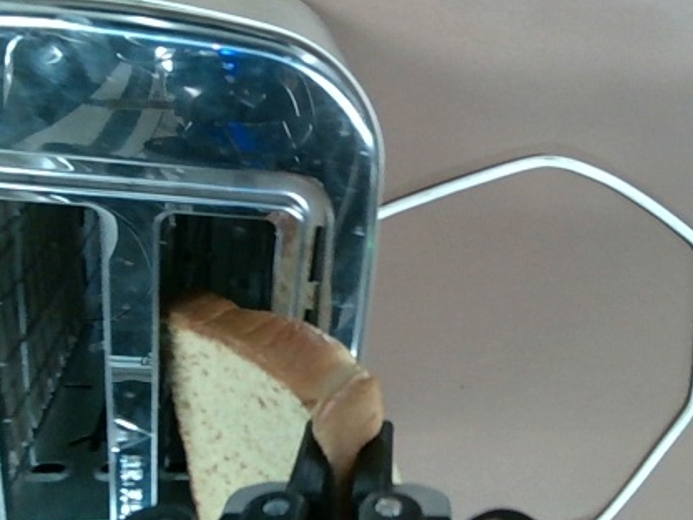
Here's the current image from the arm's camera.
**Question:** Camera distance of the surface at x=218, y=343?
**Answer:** approx. 18.8 cm

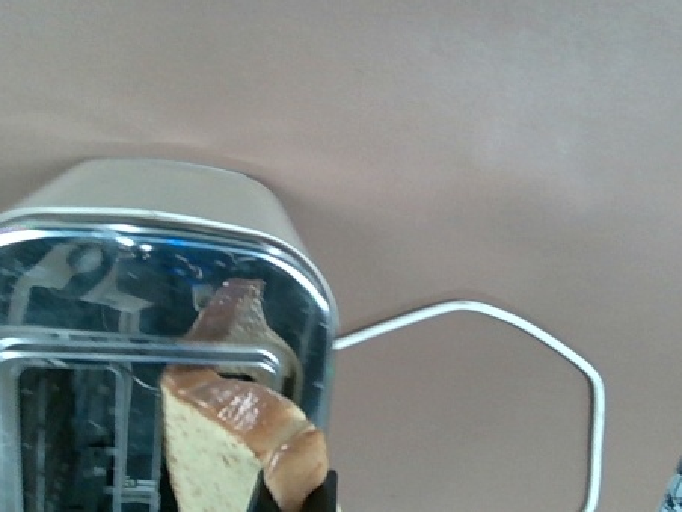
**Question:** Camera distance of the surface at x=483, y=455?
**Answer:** approx. 49.0 cm

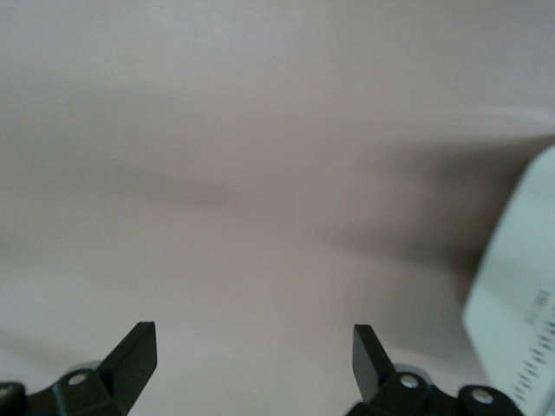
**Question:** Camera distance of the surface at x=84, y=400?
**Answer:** approx. 9.6 cm

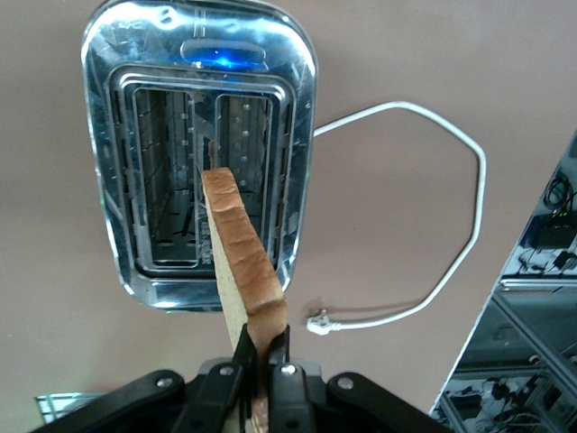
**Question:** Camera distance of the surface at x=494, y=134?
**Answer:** approx. 46.5 cm

